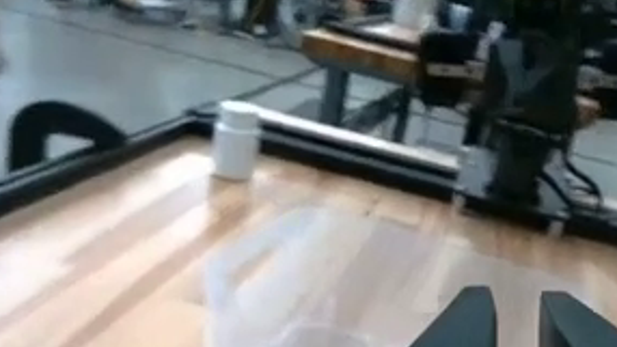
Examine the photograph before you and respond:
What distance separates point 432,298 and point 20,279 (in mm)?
283

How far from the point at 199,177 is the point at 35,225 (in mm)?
182

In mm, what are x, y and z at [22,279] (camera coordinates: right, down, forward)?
(-179, 69, 494)

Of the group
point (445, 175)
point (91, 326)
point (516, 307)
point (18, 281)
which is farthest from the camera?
point (445, 175)

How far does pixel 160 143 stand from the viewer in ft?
2.587

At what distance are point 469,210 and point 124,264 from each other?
1.233ft

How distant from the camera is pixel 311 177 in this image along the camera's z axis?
0.776 metres

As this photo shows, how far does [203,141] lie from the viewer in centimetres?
83.7

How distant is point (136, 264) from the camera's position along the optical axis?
533 millimetres

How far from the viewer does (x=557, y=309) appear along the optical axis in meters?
0.091

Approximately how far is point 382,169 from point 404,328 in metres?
0.318

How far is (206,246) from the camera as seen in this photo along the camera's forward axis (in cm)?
57.6

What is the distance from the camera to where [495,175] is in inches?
29.37

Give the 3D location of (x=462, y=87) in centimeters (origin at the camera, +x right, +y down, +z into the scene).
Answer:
(13.1, -7.3, 58.3)

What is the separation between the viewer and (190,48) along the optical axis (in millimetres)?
5062

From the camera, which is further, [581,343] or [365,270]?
[365,270]

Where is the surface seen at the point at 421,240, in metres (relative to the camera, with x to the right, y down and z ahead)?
(0.107, 0.063, 0.649)

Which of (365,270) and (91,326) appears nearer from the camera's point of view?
(91,326)

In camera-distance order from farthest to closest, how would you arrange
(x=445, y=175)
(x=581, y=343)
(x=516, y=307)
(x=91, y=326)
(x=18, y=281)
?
(x=445, y=175) → (x=516, y=307) → (x=18, y=281) → (x=91, y=326) → (x=581, y=343)

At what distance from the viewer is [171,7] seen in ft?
17.413

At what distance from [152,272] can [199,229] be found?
8.7 centimetres

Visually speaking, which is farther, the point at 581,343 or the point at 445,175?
the point at 445,175
